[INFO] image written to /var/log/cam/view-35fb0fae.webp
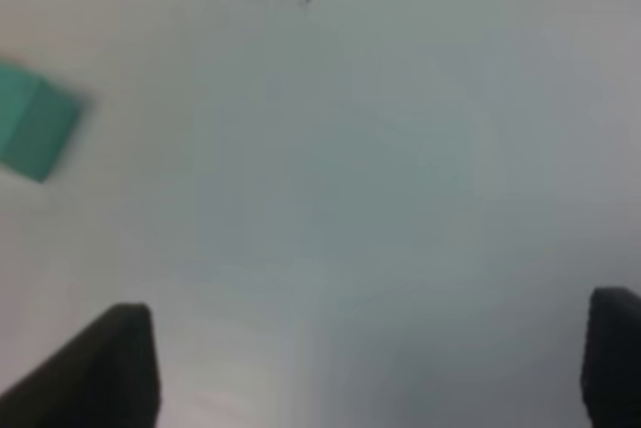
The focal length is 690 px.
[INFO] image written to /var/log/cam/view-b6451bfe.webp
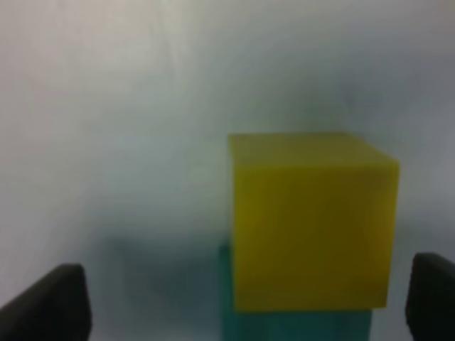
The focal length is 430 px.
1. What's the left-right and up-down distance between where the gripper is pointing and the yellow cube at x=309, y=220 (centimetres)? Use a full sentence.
To point right at the yellow cube at x=309, y=220, I need to shift 1.7cm right and 2.3cm up.
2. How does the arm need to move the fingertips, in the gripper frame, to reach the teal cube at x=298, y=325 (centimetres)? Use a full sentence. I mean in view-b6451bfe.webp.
To bring the fingertips to the teal cube at x=298, y=325, the gripper must move 1.6cm right, 0.8cm down and 1.0cm back.
